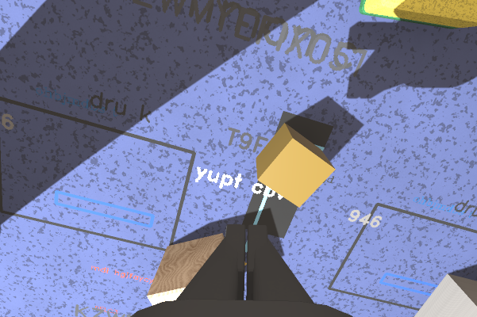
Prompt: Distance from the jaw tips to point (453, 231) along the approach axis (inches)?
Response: 3.4 inches

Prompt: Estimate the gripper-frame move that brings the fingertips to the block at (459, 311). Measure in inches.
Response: 6.5 inches to the right, 4.8 inches down and 2.5 inches forward

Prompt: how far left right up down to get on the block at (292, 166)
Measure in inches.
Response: 1.0 inches to the right and 0.3 inches up

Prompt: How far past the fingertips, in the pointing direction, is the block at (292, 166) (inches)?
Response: 2.1 inches

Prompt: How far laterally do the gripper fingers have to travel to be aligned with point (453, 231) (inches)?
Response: 6.4 inches to the right

